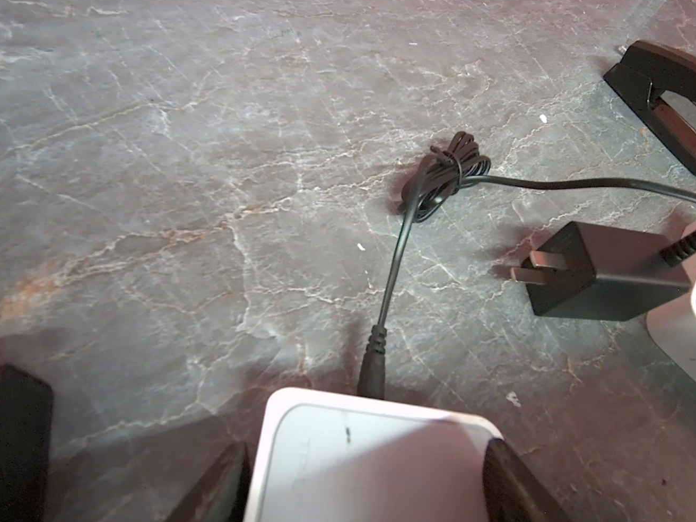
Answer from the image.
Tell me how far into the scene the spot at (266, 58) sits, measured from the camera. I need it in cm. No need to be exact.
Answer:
The depth is 19 centimetres.
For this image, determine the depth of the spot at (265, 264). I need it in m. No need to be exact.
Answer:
Approximately 0.14 metres.
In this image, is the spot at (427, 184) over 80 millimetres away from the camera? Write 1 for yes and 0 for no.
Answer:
1
